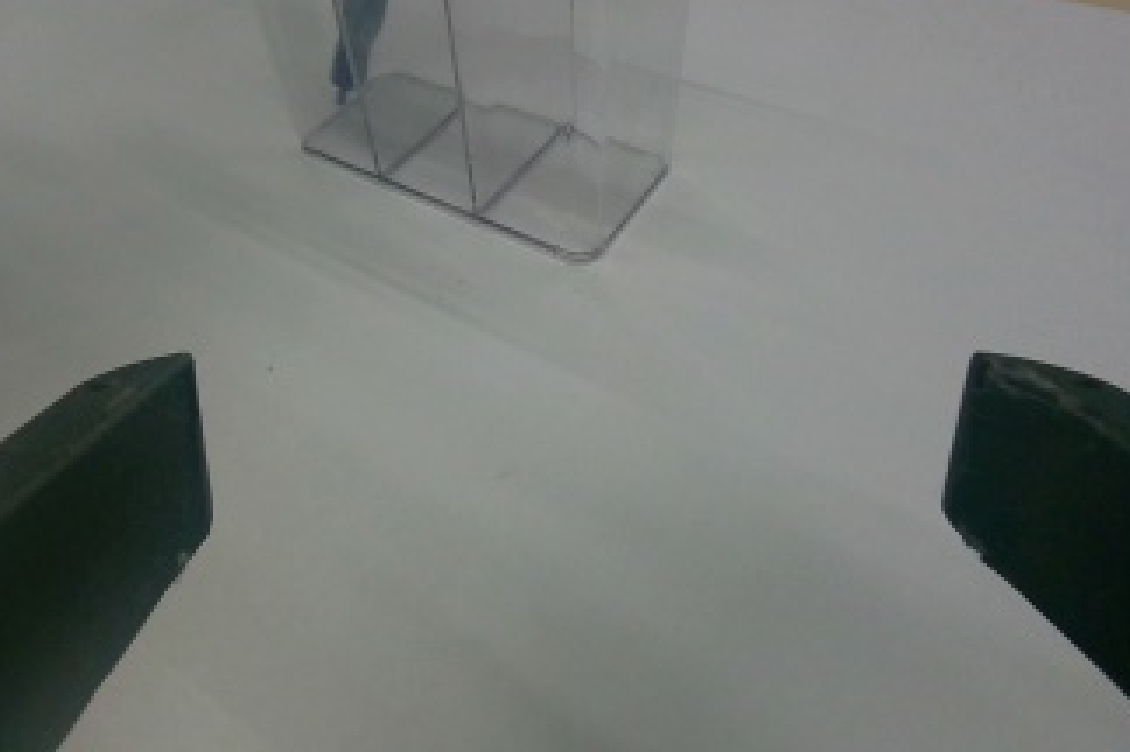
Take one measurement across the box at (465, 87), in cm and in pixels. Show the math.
Actual size ≈ 13.1 cm
Opposite edges: (285, 87), (676, 87)
Size in the image = 676 - 285 = 391 px
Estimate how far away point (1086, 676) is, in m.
0.152
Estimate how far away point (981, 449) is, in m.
0.083
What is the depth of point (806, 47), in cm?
30.5
